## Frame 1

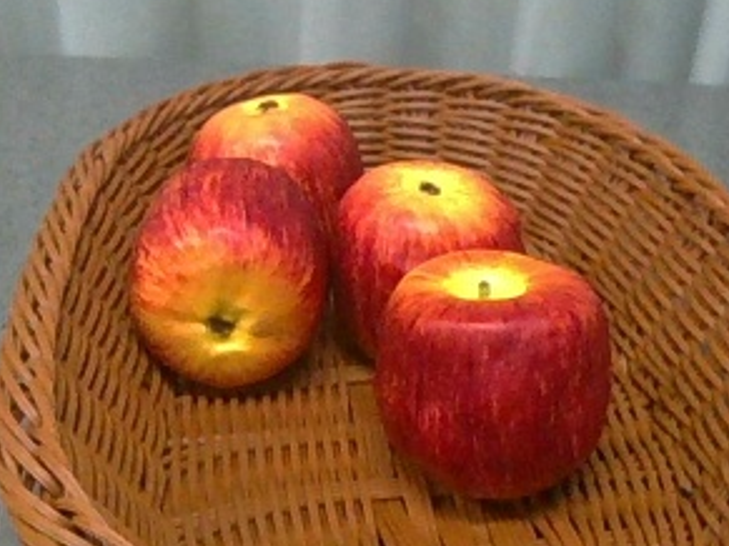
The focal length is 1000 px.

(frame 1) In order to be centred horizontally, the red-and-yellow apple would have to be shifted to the left.
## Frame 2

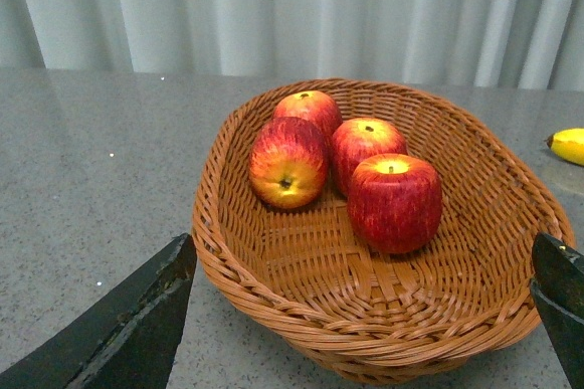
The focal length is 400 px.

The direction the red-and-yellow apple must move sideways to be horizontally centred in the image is left.
